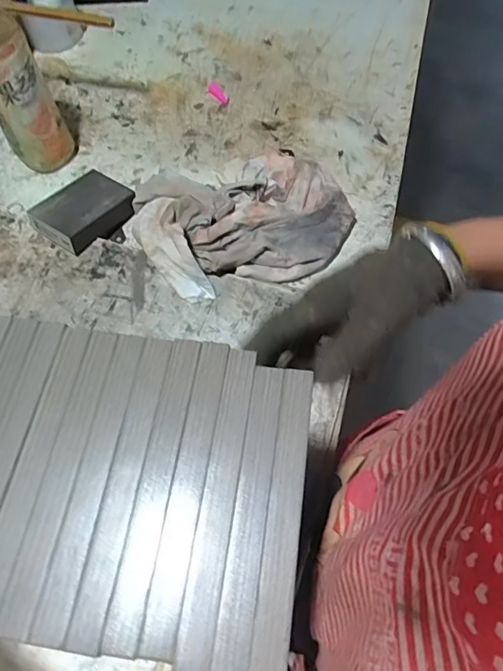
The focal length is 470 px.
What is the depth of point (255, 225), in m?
0.495
